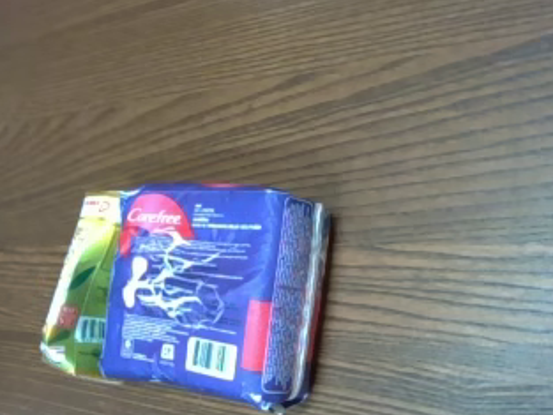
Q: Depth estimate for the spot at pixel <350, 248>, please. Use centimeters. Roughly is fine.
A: I'd say 35 centimeters.
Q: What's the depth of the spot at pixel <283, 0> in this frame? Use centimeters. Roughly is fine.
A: The depth is 43 centimeters.
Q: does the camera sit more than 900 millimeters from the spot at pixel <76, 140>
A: no
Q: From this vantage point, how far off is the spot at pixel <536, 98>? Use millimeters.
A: Estimated at 313 millimeters.
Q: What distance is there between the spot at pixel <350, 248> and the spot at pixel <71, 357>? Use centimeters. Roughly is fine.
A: Straight line: 19 centimeters.
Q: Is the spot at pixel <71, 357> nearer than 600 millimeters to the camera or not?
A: yes
